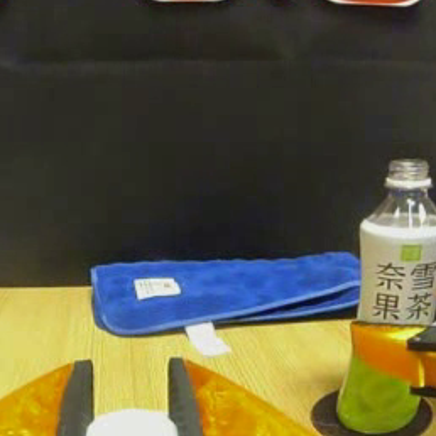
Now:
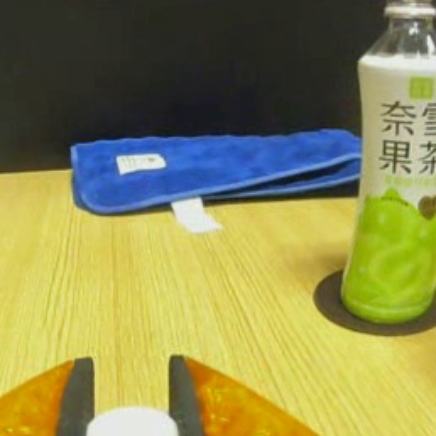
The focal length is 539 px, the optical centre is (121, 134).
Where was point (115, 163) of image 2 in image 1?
[133, 287]
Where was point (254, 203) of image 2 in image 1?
[261, 327]
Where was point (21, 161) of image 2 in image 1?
[45, 277]
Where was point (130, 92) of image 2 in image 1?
[148, 213]
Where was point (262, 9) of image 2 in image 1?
[275, 140]
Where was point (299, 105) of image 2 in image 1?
[306, 230]
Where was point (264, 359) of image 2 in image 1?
out of view
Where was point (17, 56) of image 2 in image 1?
[44, 180]
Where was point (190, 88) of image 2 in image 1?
[205, 213]
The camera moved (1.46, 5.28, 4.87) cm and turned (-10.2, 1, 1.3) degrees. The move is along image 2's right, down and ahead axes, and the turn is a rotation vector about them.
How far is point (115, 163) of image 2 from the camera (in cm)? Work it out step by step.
Match in image 1: (133, 287)
Lens distortion: too large to triangulate
Estimated depth ≈ 62.9 cm
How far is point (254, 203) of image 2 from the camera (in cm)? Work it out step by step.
Match in image 1: (261, 327)
Lens distortion: too large to triangulate
Estimated depth ≈ 54.3 cm
